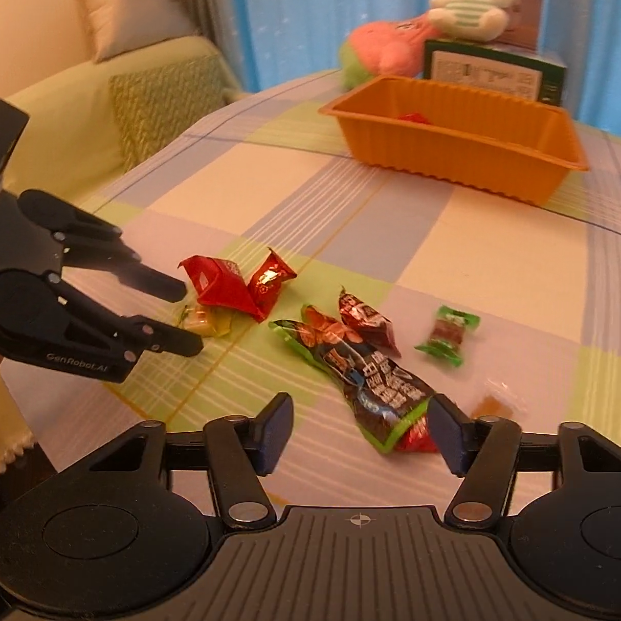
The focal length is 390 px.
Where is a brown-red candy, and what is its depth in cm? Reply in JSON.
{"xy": [363, 323], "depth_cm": 22.5}
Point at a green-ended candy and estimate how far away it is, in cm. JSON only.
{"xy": [448, 335], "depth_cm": 23.2}
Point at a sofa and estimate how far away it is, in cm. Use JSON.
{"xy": [94, 104], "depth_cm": 91.2}
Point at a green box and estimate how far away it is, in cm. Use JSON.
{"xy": [494, 71], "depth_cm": 42.1}
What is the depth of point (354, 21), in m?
0.843
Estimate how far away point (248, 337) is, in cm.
24.9
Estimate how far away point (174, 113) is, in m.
1.030
